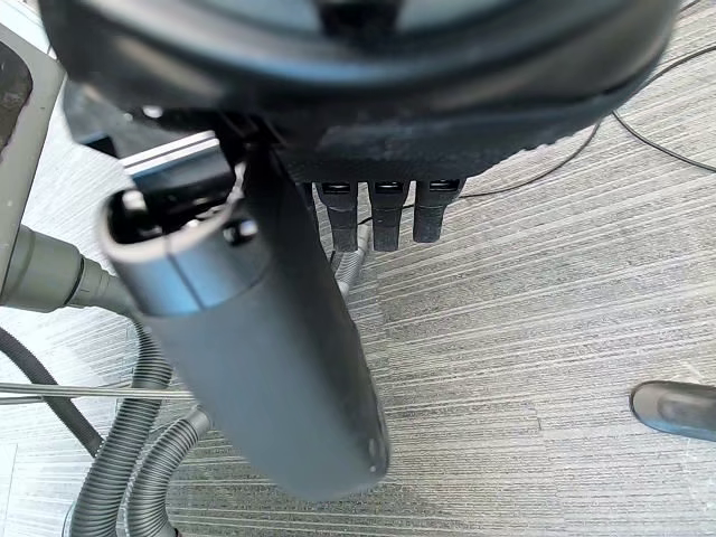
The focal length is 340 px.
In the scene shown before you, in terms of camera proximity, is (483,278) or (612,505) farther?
(483,278)

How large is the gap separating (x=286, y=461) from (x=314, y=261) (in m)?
0.04

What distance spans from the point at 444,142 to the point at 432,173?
32 millimetres

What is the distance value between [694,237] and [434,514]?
0.60 m

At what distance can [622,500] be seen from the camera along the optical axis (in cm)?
46.9

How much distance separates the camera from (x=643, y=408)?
0.48 metres

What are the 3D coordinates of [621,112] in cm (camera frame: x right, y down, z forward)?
(45.3, -28.7, 58.7)

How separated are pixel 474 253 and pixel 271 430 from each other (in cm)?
63.9

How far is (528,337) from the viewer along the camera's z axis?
0.57 metres

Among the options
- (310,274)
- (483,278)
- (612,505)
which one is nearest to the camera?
(310,274)

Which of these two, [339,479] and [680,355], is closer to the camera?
[339,479]

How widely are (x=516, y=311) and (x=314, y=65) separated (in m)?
0.62

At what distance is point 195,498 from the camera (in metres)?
0.83

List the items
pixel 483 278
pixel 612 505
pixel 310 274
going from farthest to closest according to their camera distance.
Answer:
pixel 483 278, pixel 612 505, pixel 310 274

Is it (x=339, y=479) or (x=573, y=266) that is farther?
(x=573, y=266)

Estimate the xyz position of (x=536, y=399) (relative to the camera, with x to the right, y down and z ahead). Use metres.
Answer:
(0.281, 0.200, 0.549)

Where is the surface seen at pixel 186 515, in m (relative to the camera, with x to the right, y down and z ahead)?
(-0.429, 0.581, 0.827)

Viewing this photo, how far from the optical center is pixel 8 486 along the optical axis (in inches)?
50.01

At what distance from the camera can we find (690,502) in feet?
1.42

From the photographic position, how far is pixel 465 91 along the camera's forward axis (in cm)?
4.9

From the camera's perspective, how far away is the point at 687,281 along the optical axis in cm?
49.1

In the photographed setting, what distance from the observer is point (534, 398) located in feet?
1.81

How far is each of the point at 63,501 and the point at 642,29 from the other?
1622mm
